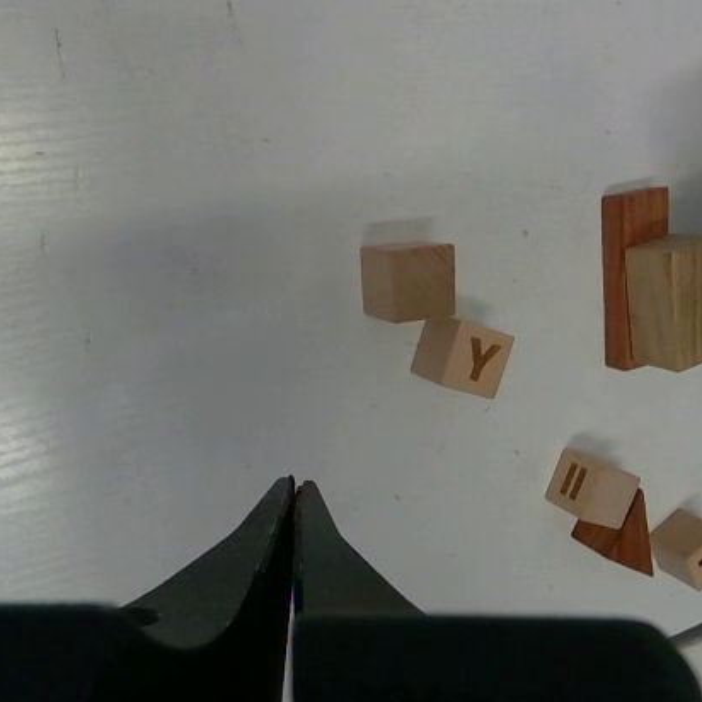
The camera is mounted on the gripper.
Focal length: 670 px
Q: In the camera image, is it false that the plain tan cube at <408, 283> isn't on the marked cube at <593, 486>'s right?
A: No.
Q: If the plain tan cube at <408, 283> rolls and bumps the reddish wedge, does the reddish wedge get pushed left or right as the camera sees it?
A: Right.
Q: Suppose you tipped the photo onto its side so its top edge faced right. Which of the reddish wedge or the plain tan cube at <408, 283> would sit nearer the left edge?
A: The reddish wedge.
Q: If a gradient fades the image to black at its bottom edge, which of the plain tan cube at <408, 283> or the marked cube at <593, 486> would be dimmed more?
A: The marked cube.
